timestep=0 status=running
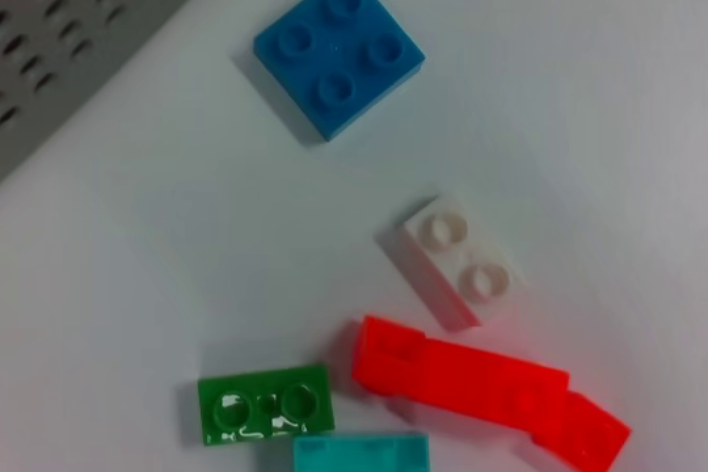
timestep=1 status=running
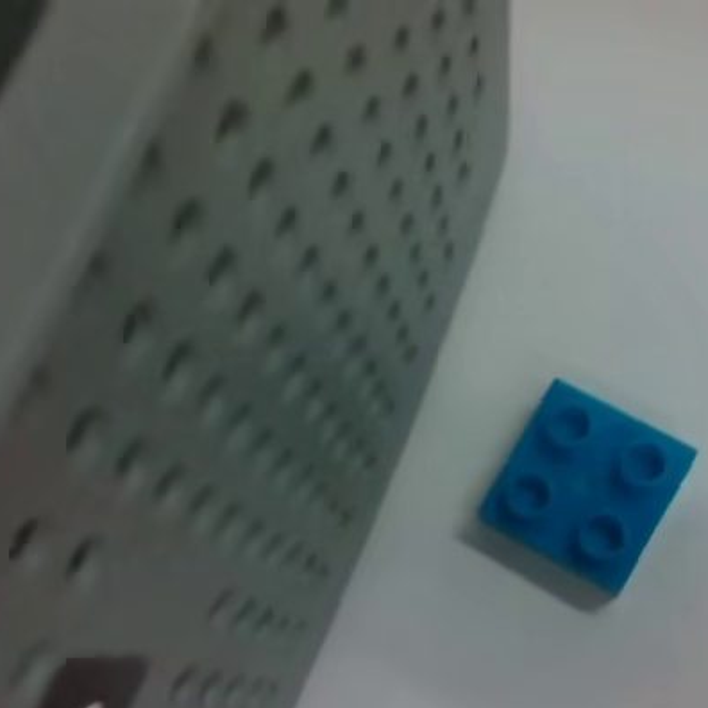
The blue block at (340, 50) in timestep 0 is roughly 32 millimeters across.
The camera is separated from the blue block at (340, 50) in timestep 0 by 198 millimeters.
